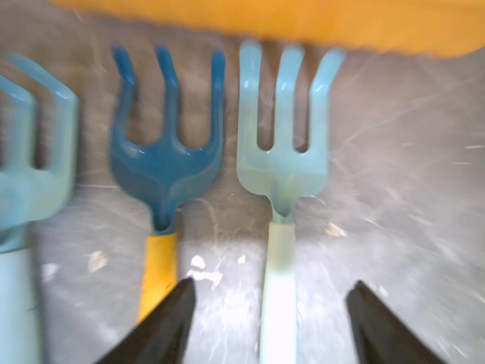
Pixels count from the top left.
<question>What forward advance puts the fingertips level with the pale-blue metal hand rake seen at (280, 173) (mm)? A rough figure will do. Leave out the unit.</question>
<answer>73</answer>
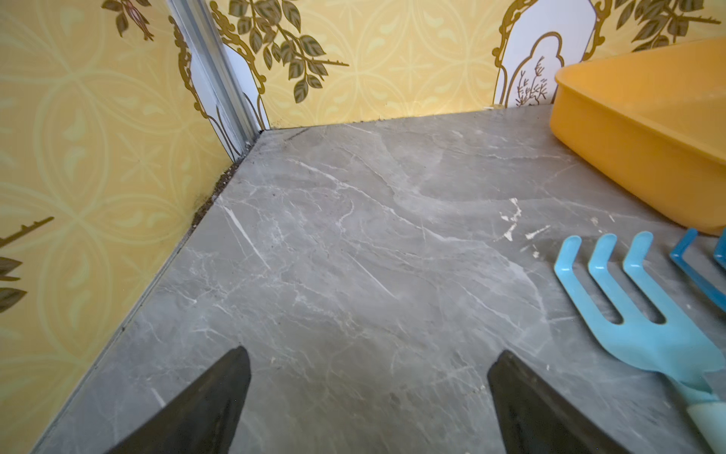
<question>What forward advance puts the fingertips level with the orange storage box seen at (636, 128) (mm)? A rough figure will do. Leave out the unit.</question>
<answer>174</answer>
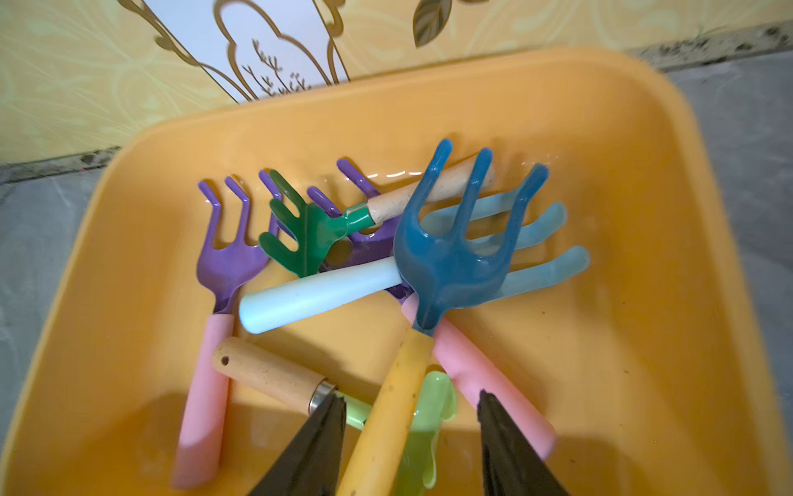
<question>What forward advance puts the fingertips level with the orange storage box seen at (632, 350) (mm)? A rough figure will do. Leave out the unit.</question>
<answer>50</answer>
